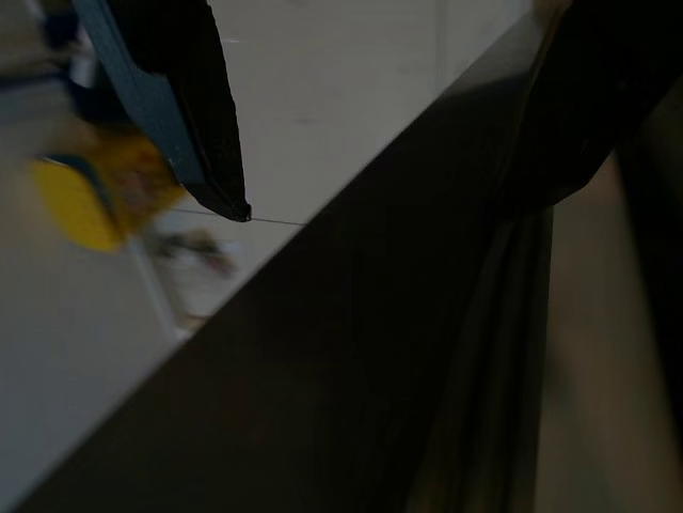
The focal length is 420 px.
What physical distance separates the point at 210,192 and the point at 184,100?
29 millimetres

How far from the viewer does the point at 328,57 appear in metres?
0.827

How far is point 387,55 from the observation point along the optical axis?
0.812 metres

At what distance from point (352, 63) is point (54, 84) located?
0.621m

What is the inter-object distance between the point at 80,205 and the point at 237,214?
0.970m

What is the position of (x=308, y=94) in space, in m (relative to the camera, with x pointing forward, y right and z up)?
(0.873, -0.068, 0.350)

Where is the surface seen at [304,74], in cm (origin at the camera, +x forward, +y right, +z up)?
(85.3, -7.5, 38.3)

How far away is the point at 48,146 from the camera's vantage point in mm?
886

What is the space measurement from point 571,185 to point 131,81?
0.287ft

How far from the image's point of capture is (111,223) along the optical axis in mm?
914

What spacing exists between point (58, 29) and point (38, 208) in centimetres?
36.9

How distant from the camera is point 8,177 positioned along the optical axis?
816 millimetres

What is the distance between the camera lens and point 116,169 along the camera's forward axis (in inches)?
35.65

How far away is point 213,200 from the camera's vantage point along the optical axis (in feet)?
0.327

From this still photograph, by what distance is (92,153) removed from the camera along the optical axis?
0.892 metres

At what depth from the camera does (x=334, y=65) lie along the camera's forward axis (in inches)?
32.74

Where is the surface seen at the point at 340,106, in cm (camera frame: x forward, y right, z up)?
(86.2, -0.2, 32.1)
